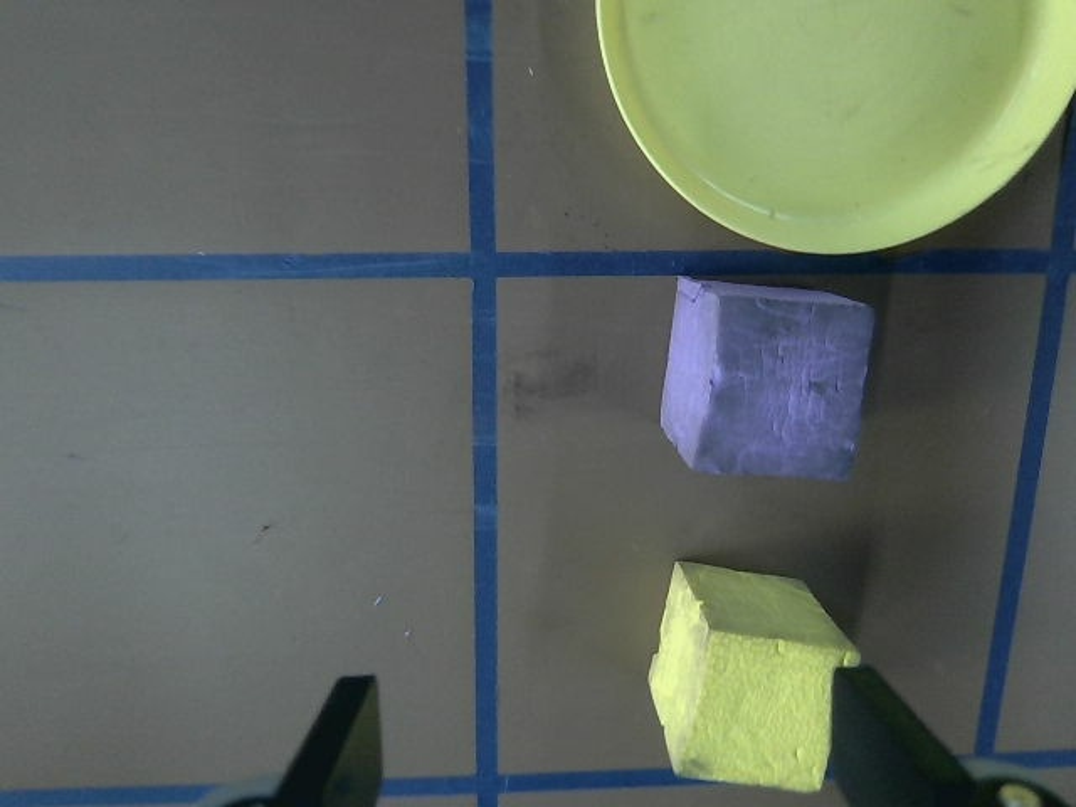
will need to grip the purple block located at column 767, row 362, how wide is it Answer: 7.4 cm
